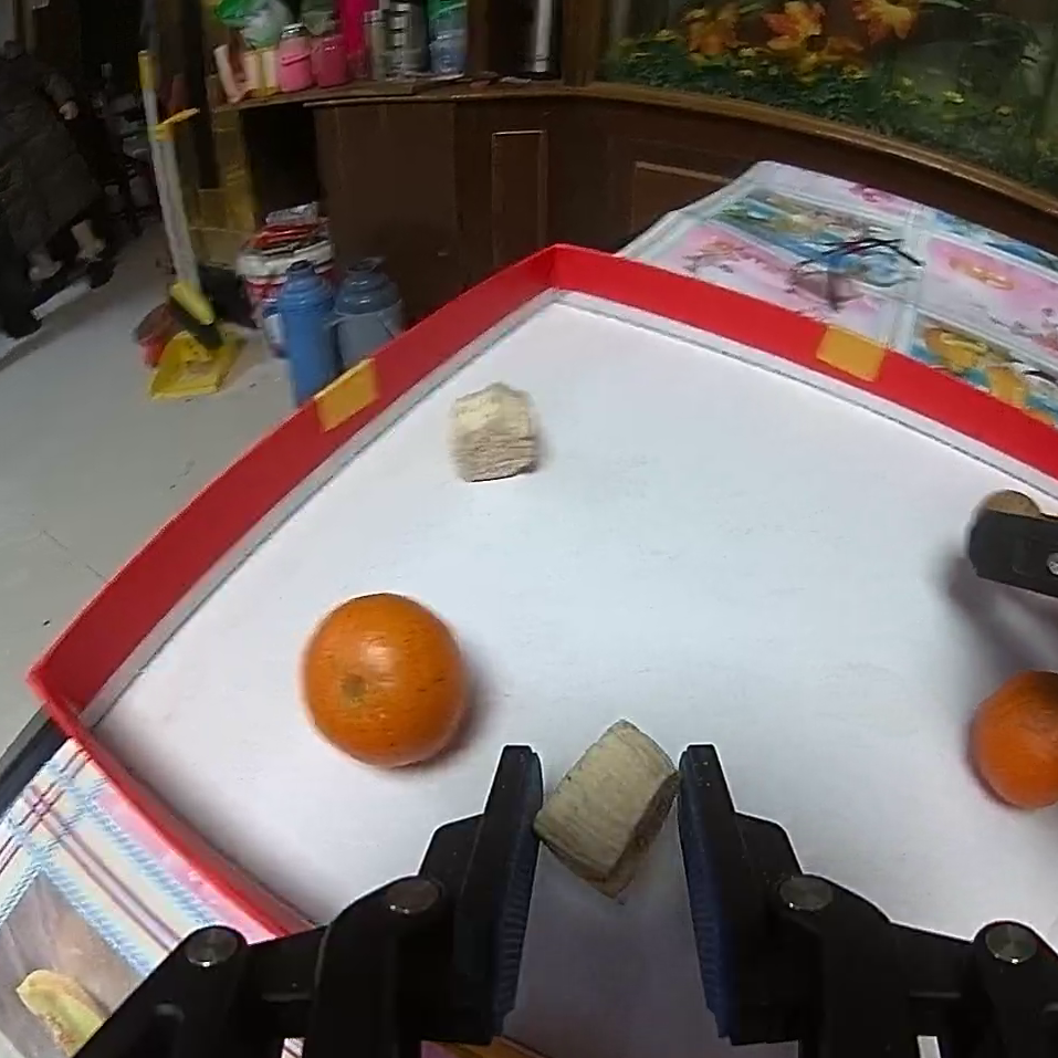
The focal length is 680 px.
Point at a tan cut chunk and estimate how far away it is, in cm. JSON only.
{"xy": [608, 819], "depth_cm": 10.5}
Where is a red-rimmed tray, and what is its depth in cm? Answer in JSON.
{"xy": [173, 559], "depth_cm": 14.8}
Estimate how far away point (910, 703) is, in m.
0.16
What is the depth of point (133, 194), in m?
2.56
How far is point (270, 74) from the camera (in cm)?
114.3
